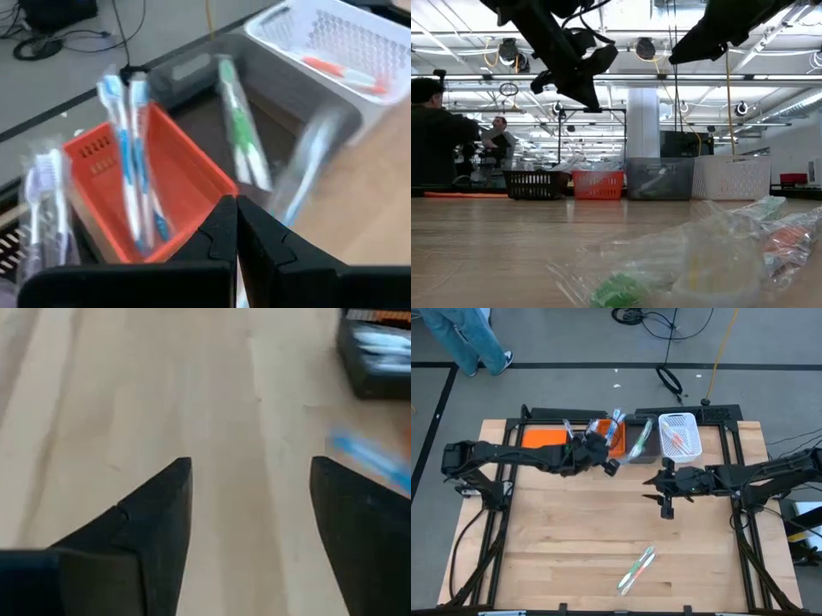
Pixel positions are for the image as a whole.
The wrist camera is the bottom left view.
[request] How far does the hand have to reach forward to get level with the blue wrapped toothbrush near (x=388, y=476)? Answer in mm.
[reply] 210 millimetres.
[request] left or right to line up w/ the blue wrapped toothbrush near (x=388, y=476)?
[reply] Right.
